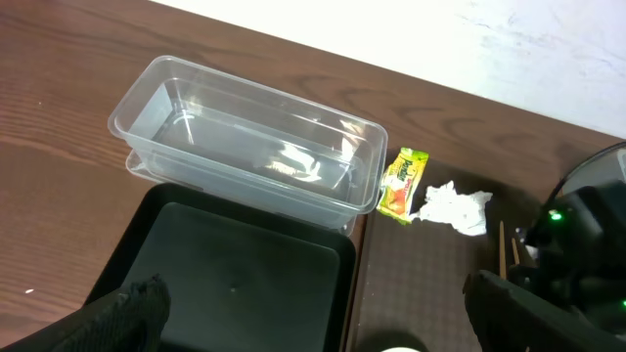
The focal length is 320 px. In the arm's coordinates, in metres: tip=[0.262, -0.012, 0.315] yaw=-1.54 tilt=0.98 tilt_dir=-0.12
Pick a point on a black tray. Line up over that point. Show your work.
Black tray: pixel (255, 269)
Going straight down, the gripper lands at: (253, 336)
Gap right in the image ≈ -0.005 m
Gap up in the image ≈ 0.076 m
Image right, in the arm's axes = (cos(yaw), sin(yaw)) = (cos(-1.54), sin(-1.54)) = (0.031, -1.000)
Image up, in the arm's axes = (-sin(yaw), cos(yaw)) = (1.000, 0.031)
Move = gap right × image right + gap up × image up = -0.005 × (0.031, -1.000) + 0.076 × (1.000, 0.031) = (0.076, 0.007) m
Goal = tip + move = (0.262, -0.012) + (0.076, 0.007) = (0.338, -0.005) m
Distance to move = √(0.076² + 0.007²) = 0.076 m
Already lined up (within 0.02 m)? 0.076 ≥ 0.02, so no
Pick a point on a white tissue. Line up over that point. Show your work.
White tissue: pixel (451, 208)
Going straight down, the gripper lands at: (253, 336)
Gap right in the image ≈ 0.277 m
Gap up in the image ≈ 0.177 m
Image right, in the arm's axes = (cos(yaw), sin(yaw)) = (cos(-1.54), sin(-1.54)) = (0.031, -1.000)
Image up, in the arm's axes = (-sin(yaw), cos(yaw)) = (1.000, 0.031)
Move = gap right × image right + gap up × image up = 0.277 × (0.031, -1.000) + 0.177 × (1.000, 0.031) = (0.186, -0.272) m
Goal = tip + move = (0.262, -0.012) + (0.186, -0.272) = (0.448, -0.284) m
Distance to move = √(0.186² + (-0.272)²) = 0.330 m
Already lined up (within 0.02 m)? 0.330 ≥ 0.02, so no
